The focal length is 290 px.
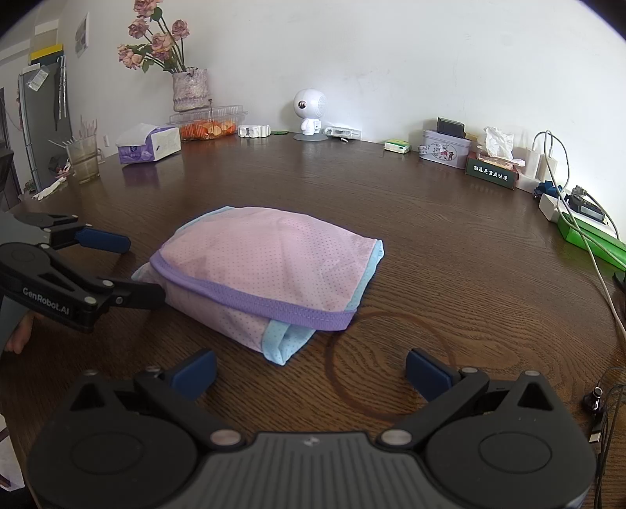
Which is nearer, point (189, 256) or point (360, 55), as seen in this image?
point (189, 256)

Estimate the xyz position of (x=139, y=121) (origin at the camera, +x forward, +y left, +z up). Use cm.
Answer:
(121.0, 94.3, 88.9)

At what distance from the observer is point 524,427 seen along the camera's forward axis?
0.047 metres

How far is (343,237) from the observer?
231 millimetres

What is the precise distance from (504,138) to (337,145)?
14.34 inches

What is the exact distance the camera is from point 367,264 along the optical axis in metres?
0.208

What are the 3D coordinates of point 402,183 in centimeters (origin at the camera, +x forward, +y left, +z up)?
(40.0, -13.6, 14.9)

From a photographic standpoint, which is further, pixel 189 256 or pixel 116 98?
pixel 116 98

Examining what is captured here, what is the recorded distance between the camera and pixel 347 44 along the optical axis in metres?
0.541

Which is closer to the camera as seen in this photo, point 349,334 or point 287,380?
point 287,380

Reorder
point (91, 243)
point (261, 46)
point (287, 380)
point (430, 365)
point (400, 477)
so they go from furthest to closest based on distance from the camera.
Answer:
1. point (261, 46)
2. point (91, 243)
3. point (287, 380)
4. point (430, 365)
5. point (400, 477)

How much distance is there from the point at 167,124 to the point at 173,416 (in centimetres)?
93.9

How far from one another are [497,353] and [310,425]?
0.127 m

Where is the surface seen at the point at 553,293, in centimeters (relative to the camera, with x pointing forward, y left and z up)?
(20.4, -22.8, -0.8)

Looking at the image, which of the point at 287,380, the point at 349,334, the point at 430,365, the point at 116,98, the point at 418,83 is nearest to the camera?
the point at 430,365

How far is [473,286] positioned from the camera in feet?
0.697

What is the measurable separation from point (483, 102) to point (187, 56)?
1.041m

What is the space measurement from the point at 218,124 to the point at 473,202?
726 millimetres

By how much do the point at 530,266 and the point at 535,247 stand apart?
0.195 ft

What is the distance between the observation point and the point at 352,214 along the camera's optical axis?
0.307 meters

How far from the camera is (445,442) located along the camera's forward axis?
0.162ft

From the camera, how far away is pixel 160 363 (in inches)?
6.09

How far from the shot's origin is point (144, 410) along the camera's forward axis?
0.073 metres
